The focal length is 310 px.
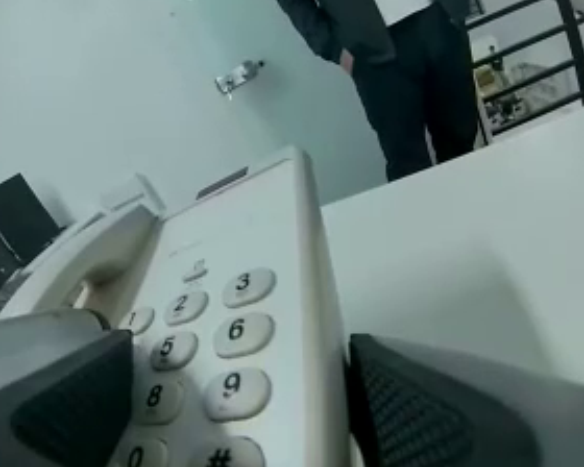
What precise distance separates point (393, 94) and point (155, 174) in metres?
1.207

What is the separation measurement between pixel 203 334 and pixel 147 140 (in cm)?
155.2

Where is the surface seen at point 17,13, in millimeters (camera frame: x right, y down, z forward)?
(-1480, -1178, 1057)

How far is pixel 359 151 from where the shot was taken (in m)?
1.289

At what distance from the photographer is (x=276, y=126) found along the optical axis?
4.182ft

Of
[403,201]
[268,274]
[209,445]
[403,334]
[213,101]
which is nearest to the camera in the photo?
[209,445]

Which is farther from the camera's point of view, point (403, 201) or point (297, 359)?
point (403, 201)

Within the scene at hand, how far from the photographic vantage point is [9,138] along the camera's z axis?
1521mm

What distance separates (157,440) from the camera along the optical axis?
7.8 cm

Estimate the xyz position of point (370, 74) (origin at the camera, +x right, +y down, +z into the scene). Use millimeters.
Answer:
(231, -438, 813)

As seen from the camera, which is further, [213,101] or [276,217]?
[213,101]

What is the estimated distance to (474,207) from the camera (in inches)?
11.62

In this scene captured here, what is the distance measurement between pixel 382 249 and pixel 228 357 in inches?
10.00

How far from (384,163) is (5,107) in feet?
7.421

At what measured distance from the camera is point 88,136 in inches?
56.34

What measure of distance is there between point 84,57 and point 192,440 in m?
1.746

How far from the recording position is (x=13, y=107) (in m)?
1.387

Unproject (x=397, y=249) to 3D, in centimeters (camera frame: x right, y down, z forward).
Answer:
(10.2, 1.6, 30.8)

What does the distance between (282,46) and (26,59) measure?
58.33 inches

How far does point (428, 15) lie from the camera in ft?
2.342

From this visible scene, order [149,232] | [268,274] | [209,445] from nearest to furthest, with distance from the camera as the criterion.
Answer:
[209,445] → [268,274] → [149,232]

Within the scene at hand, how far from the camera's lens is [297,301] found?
95 mm

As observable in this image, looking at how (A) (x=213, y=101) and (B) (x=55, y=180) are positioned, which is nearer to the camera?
(A) (x=213, y=101)
